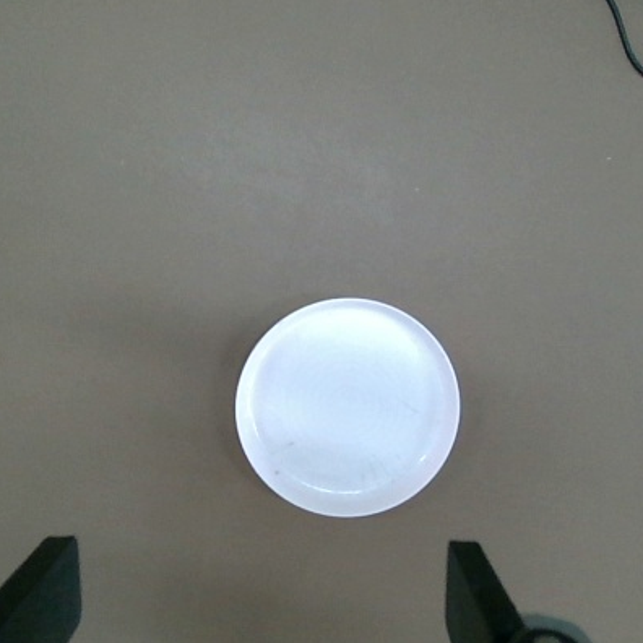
how far till the fingertips are even with the white plate at (348,388)
[centimeters]
=> ~36.3 cm.
how far left-right is the white plate at (348,388) relative to the hand
[centimeters]
=> Right by 4.5 cm.
